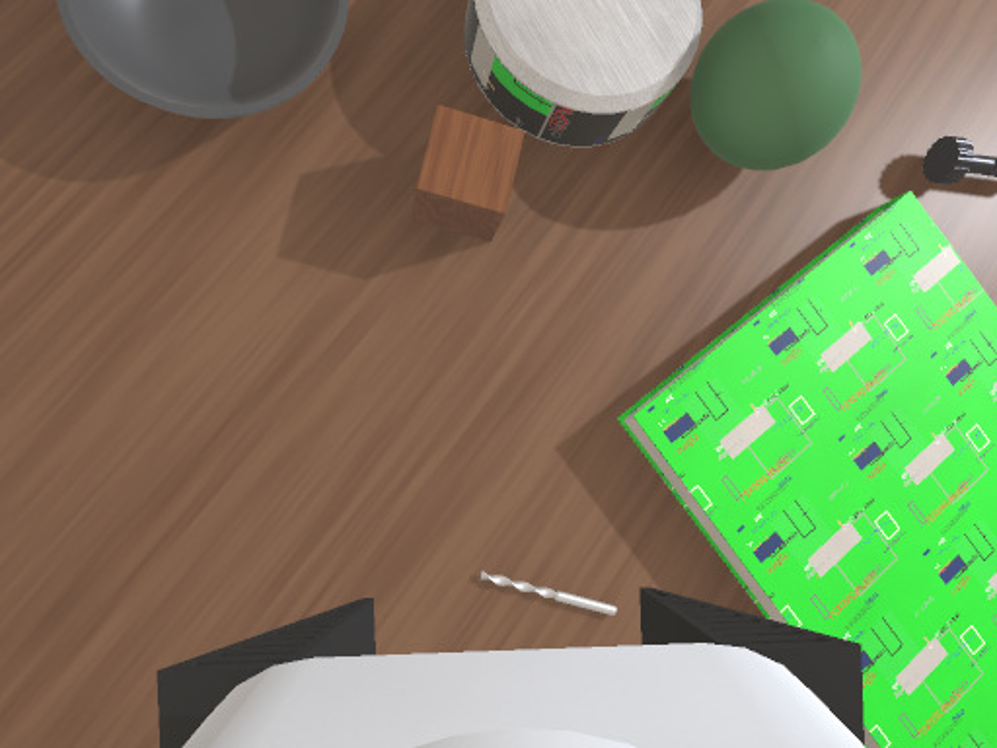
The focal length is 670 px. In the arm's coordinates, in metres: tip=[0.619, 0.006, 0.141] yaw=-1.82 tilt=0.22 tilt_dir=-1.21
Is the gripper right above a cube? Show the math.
Cube: pixel (466, 174)
Where the gripper would land: (468, 573)
Gap right in the image ~ -0.001 m
Gap up in the image ~ 0.136 m
Image right, in the arm's axes = (cos(yaw), sin(yaw)) = (cos(-1.82), sin(-1.82)) = (-0.247, -0.969)
Image up, in the arm's axes = (-sin(yaw), cos(yaw)) = (0.969, -0.247)
Move = gap right * image right + gap up * image up = -0.001 * (-0.247, -0.969) + 0.136 * (0.969, -0.247) = (0.132, -0.033) m
New position = tip + move = (0.619, 0.006) + (0.132, -0.033) = (0.751, -0.027) m
Length of the move = sqrt(0.132**2 + (-0.033)**2) = 0.136 m
Lined up (within 0.02 m)? 0.136 >= 0.02, so no
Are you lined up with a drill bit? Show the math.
Drill bit: pixel (552, 595)
Where the gripper would land: (468, 573)
Gap right in the image ~ 0.030 m
Gap up in the image ~ -0.009 m
Image right, in the arm's axes = (cos(yaw), sin(yaw)) = (cos(-1.82), sin(-1.82)) = (-0.247, -0.969)
Image up, in the arm's axes = (-sin(yaw), cos(yaw)) = (0.969, -0.247)
Move = gap right * image right + gap up * image up = 0.030 * (-0.247, -0.969) + (-0.009) * (0.969, -0.247) = (-0.016, -0.027) m
New position = tip + move = (0.619, 0.006) + (-0.016, -0.027) = (0.603, -0.021) m
Length of the move = sqrt((-0.016)**2 + (-0.027)**2) = 0.031 m
Lined up (within 0.02 m)? 0.031 >= 0.02, so no
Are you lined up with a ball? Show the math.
Ball: pixel (775, 84)
Where the gripper would land: (468, 573)
Gap right in the image ~ 0.102 m
Gap up in the image ~ 0.162 m
Image right, in the arm's axes = (cos(yaw), sin(yaw)) = (cos(-1.82), sin(-1.82)) = (-0.247, -0.969)
Image up, in the arm's axes = (-sin(yaw), cos(yaw)) = (0.969, -0.247)
Move = gap right * image right + gap up * image up = 0.102 * (-0.247, -0.969) + 0.162 * (0.969, -0.247) = (0.132, -0.139) m
New position = tip + move = (0.619, 0.006) + (0.132, -0.139) = (0.751, -0.133) m
Length of the move = sqrt(0.132**2 + (-0.139)**2) = 0.192 m
Lined up (within 0.02 m)? 0.192 >= 0.02, so no
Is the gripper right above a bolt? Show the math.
Bolt: pixel (955, 160)
Where the gripper would land: (468, 573)
Gap right in the image ~ 0.205 m
Gap up in the image ~ 0.155 m
Image right, in the arm's axes = (cos(yaw), sin(yaw)) = (cos(-1.82), sin(-1.82)) = (-0.247, -0.969)
Image up, in the arm's axes = (-sin(yaw), cos(yaw)) = (0.969, -0.247)
Move = gap right * image right + gap up * image up = 0.205 * (-0.247, -0.969) + 0.155 * (0.969, -0.247) = (0.100, -0.237) m
New position = tip + move = (0.619, 0.006) + (0.100, -0.237) = (0.719, -0.231) m
Length of the move = sqrt(0.100**2 + (-0.237)**2) = 0.257 m
Lined up (within 0.02 m)? 0.257 >= 0.02, so no
